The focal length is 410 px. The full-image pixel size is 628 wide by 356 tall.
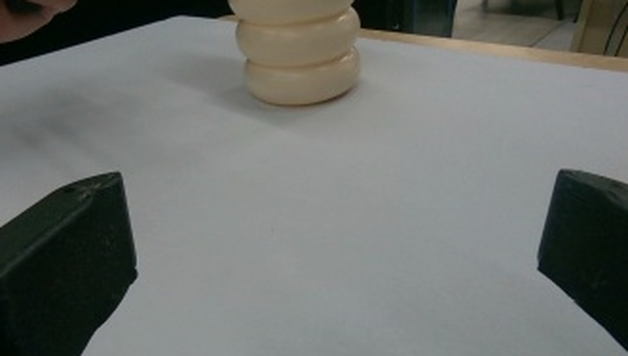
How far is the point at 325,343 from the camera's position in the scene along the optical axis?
6.17 inches

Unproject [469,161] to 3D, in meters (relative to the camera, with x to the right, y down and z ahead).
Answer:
(0.094, -0.010, 0.253)

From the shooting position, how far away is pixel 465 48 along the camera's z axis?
48.2 cm

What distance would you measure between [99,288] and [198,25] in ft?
2.05

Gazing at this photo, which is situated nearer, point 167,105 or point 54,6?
point 54,6

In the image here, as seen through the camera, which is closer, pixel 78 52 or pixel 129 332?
pixel 129 332

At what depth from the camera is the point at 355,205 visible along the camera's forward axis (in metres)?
0.23

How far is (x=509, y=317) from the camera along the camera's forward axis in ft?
0.52

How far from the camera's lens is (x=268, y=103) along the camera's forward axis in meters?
0.36

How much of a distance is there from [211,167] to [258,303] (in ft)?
0.41

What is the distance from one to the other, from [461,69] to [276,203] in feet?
0.80

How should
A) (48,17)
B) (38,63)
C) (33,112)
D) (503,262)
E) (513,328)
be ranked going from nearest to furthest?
1. (513,328)
2. (503,262)
3. (48,17)
4. (33,112)
5. (38,63)

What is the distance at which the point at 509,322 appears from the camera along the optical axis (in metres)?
0.16

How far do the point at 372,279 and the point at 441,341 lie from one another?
0.131ft

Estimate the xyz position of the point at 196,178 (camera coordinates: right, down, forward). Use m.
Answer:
(-0.076, 0.001, 0.265)

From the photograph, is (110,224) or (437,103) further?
(437,103)

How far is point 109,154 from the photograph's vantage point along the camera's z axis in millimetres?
303

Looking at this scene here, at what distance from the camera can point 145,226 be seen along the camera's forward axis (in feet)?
0.75

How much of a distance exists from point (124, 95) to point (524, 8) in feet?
11.45

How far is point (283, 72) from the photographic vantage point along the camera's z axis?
0.33m

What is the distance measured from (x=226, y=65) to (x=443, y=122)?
0.842 ft

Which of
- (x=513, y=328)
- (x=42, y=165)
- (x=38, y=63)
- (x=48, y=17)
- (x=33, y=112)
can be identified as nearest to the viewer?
(x=513, y=328)

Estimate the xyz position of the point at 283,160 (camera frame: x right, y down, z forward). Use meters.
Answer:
(-0.020, -0.012, 0.275)
